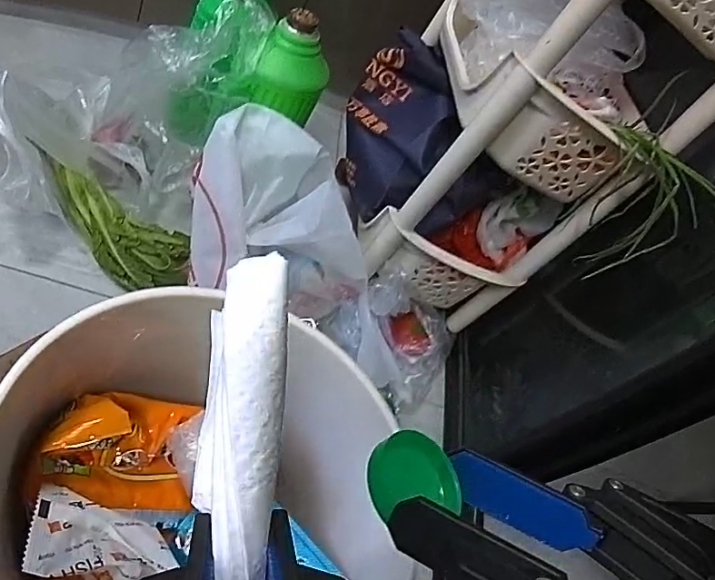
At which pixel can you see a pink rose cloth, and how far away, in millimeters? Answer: no pink rose cloth in this image
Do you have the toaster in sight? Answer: no
Locate a white wrapper with one point. Answer: (96, 562)
